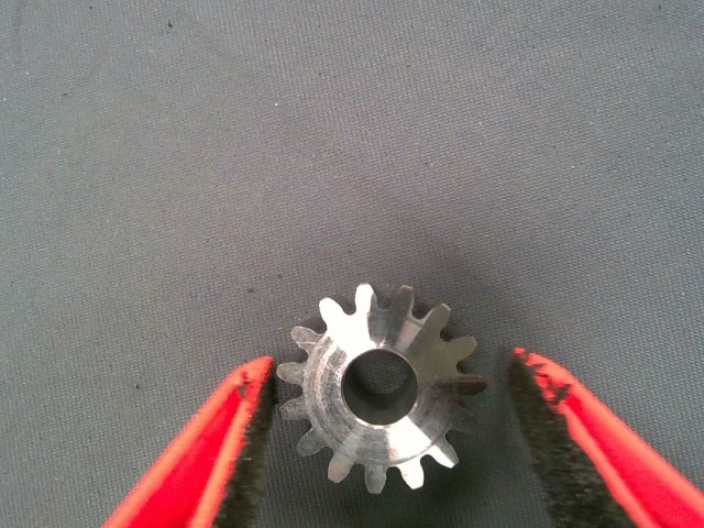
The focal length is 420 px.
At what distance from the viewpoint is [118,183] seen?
0.109m

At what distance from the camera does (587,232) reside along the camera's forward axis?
0.347 ft

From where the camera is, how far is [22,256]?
0.108 m

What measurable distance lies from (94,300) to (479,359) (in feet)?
0.323

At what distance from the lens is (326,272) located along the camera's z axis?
4.22 inches

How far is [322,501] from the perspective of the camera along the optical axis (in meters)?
0.104

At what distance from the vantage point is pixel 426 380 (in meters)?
0.084

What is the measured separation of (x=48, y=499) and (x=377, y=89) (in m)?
0.133

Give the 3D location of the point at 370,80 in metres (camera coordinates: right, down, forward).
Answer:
(0.003, -0.047, 0.111)

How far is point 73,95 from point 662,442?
0.175 meters

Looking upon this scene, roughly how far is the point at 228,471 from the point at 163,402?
49 mm

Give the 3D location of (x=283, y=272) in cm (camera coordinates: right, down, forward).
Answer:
(-1.9, 0.4, 10.8)

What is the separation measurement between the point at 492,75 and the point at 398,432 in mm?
90

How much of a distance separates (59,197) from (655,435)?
0.531ft

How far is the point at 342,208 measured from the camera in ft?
0.356

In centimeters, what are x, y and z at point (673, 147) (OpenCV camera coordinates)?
(8.0, -2.8, 10.6)

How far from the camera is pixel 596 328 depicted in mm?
104

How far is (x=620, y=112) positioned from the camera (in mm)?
107
